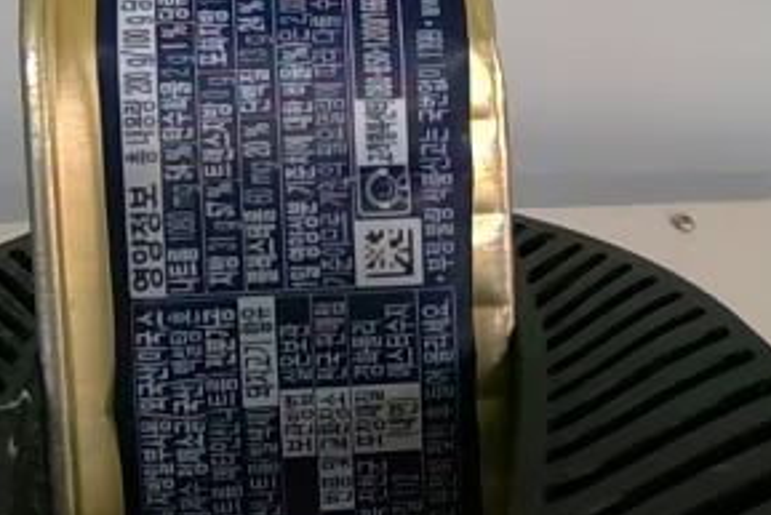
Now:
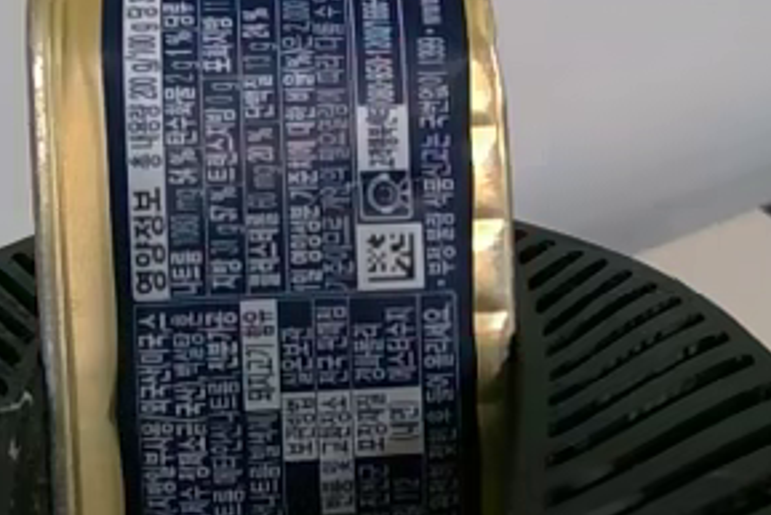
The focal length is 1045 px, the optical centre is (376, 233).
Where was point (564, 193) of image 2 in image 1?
[694, 140]
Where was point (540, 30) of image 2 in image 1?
out of view
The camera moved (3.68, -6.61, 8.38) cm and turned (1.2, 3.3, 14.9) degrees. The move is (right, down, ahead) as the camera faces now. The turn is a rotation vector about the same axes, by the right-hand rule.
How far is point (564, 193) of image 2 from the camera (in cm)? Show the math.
Match in image 1: (694, 140)
Lens distortion: small
Corrected for the turn = (694, 140) rotated by (-1.2, -3.3, -14.9) degrees = (598, 93)
Shift in y = 93 - 193 = -100 px
Pixels from centre = 93 - 233 = -140 px
Depth = (focal length * move down - pixels from centre * move ahead) / shift = (1045 * (-6.61) - (-140) * 8.38) / (-100) = (-6907.45 - (-1173.2)) / (-100) = -5734.25 / (-100) = 57.3 cm
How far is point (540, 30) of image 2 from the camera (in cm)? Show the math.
Match in image 1: out of view, so can't triangulate
Estimated depth: about 49.3 cm
